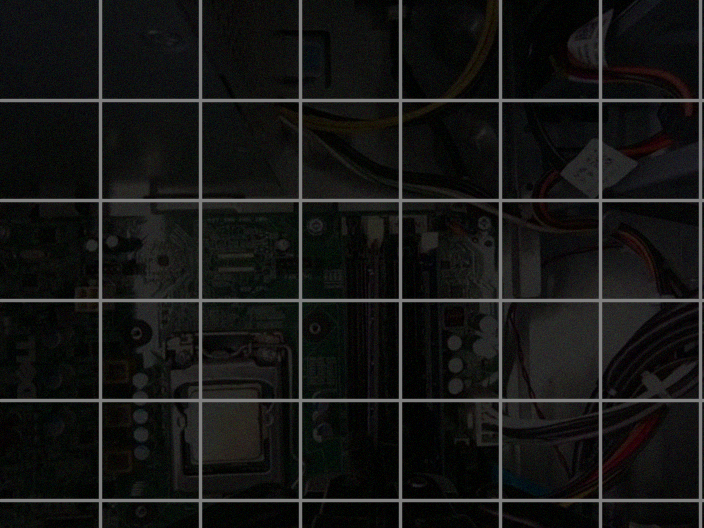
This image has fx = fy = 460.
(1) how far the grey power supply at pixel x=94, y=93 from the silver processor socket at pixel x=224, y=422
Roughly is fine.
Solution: ~14 centimetres
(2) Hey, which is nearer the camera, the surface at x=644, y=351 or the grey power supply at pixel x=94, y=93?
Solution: the grey power supply at pixel x=94, y=93
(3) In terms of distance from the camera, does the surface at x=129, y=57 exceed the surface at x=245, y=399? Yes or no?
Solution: no
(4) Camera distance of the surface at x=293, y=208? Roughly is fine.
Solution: ~21 centimetres
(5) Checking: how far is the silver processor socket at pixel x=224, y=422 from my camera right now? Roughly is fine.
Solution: ~19 centimetres
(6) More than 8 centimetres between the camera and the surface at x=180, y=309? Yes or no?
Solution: yes
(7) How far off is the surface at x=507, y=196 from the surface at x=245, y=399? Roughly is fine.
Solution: ~15 centimetres
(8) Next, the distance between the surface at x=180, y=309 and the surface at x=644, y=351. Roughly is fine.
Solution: ~18 centimetres
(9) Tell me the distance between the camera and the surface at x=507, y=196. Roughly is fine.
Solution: ~21 centimetres
